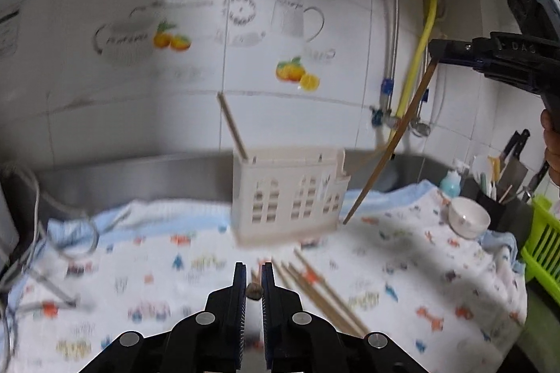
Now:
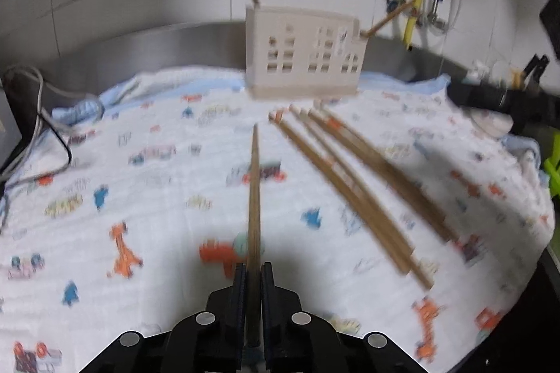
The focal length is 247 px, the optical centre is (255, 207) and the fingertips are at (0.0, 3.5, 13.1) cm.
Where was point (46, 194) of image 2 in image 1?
[54, 328]
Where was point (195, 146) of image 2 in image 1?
[187, 308]
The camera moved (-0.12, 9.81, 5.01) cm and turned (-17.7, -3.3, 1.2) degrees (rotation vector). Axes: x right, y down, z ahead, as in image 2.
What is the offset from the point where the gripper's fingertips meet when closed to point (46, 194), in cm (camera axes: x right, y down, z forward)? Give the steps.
Same point in image 1: (54, 328)
Lens distortion: too large to triangulate
Depth ≈ 19.8 cm
Right of the camera ≈ -22.9 cm
Down from the camera ≈ -1.4 cm
Offset = (right, down, depth) - fingertips = (-22.9, -1.4, 19.8) - (0.0, 3.5, 13.1) = (-22.9, -4.9, 6.7) cm
If I closed now, would that point be between the fingertips? no
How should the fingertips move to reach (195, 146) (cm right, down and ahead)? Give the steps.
Same point in image 1: (187, 308)
Lens distortion: too large to triangulate
Depth ≈ 24.8 cm
Right of the camera ≈ -6.2 cm
Down from the camera ≈ -6.4 cm
Offset = (right, down, depth) - fingertips = (-6.2, -6.4, 24.8) - (0.0, 3.5, 13.1) = (-6.2, -9.9, 11.7) cm
If I closed now, would that point be between the fingertips? no
